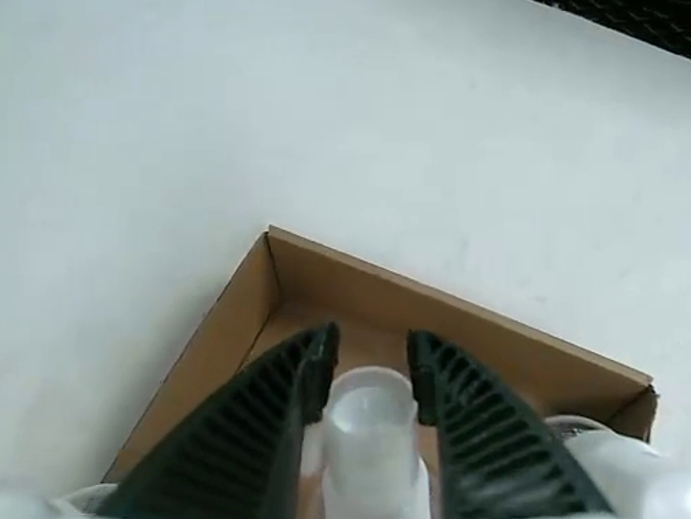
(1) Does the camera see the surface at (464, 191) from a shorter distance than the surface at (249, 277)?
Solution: no
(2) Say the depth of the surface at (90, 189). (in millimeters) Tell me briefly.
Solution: Somewhere near 354 mm.
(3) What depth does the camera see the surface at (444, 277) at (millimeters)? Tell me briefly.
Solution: Estimated at 317 mm.
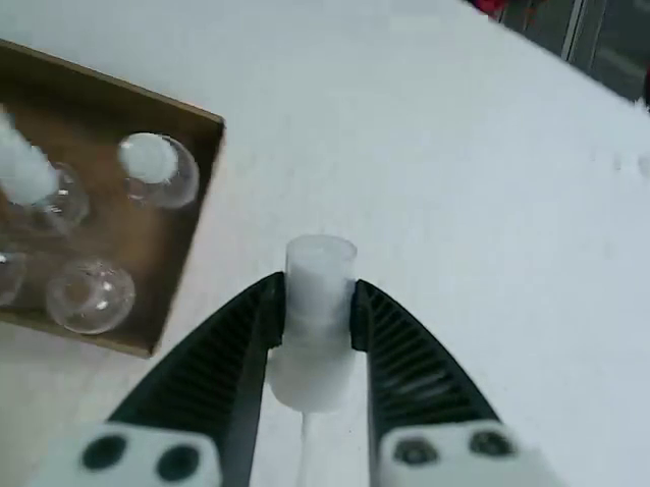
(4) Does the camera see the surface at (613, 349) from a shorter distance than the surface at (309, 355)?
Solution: no
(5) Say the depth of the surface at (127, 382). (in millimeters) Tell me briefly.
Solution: Somewhere near 315 mm.
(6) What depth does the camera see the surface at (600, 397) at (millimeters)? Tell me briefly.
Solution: Estimated at 420 mm.
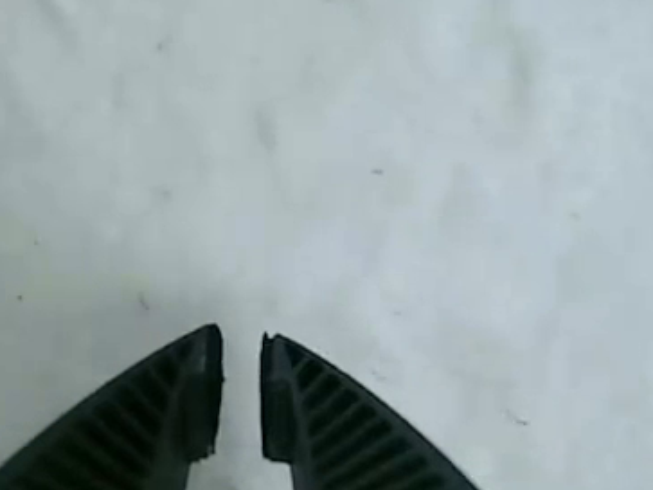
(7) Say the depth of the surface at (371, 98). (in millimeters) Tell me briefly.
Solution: Somewhere near 185 mm.
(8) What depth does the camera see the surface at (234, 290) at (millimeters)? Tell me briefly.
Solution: Estimated at 173 mm.
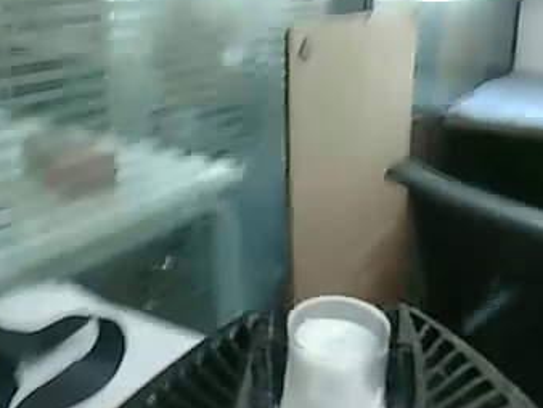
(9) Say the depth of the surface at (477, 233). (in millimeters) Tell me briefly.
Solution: Somewhere near 902 mm.
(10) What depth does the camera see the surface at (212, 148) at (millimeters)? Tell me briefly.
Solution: Estimated at 1194 mm.
